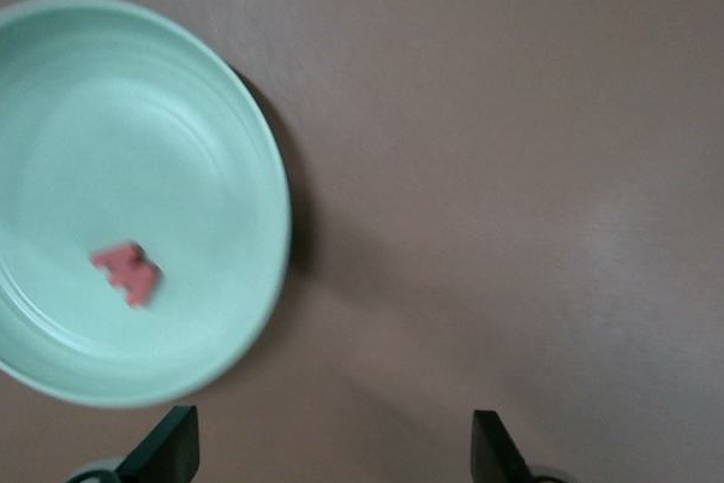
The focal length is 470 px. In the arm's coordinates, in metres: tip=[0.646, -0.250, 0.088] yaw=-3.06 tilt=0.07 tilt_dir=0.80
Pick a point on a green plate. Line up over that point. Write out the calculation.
Green plate: at (119, 133)
Going straight down, the gripper lands at: (356, 345)
Gap right in the picture: about -0.123 m
Gap up in the picture: about 0.117 m
Picture right, in the arm's axes = (cos(yaw), sin(yaw)) = (cos(-3.06), sin(-3.06)) = (-0.997, -0.082)
Picture up, in the arm's axes = (-sin(yaw), cos(yaw)) = (0.082, -0.997)
Move = gap right * picture right + gap up * picture up = -0.123 * (-0.997, -0.082) + 0.117 * (0.082, -0.997) = (0.132, -0.107) m
Goal = tip + move = (0.646, -0.250) + (0.132, -0.107) = (0.778, -0.357) m
Distance to move = sqrt(0.132^2 + (-0.107)^2) = 0.170 m
Lined up before moving (within 0.02 m)? 0.170 >= 0.02, so no
